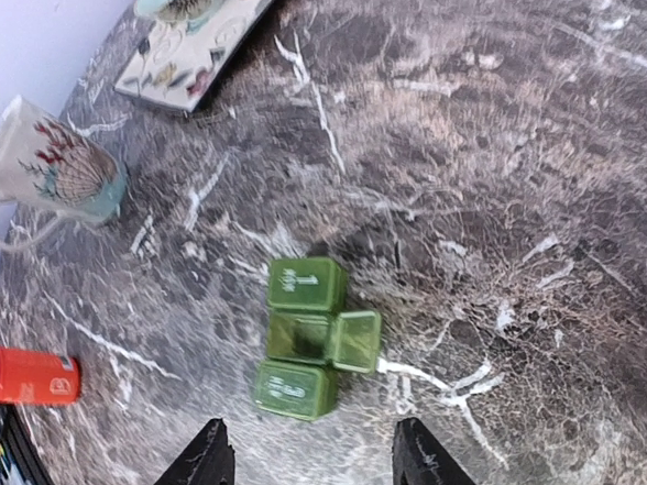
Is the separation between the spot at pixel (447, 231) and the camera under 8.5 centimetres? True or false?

false

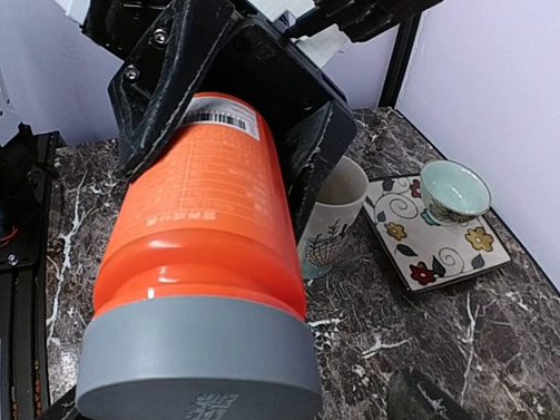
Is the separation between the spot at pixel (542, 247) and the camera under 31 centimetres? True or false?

false

